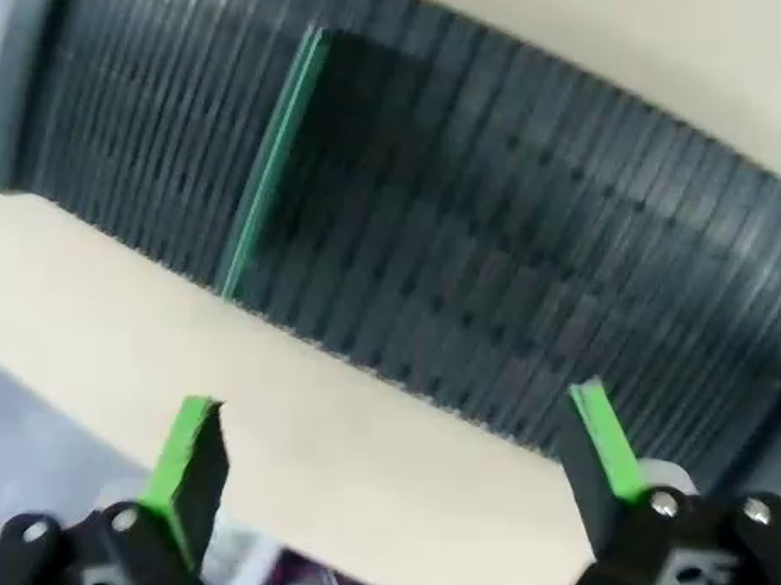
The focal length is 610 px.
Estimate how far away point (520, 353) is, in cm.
28.5
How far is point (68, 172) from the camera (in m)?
0.312
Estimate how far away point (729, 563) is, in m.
0.083
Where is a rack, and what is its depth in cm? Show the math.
Pixel: (568, 277)
Endpoints: (355, 363), (511, 39)
Apparent span = √((511 - 355)² + (363 - 39)²) = 360 px
Actual span ≈ 17.2 cm
Distance = focal length × actual span / apparent span = 610 × 17.2 / 360 = 29.1 cm
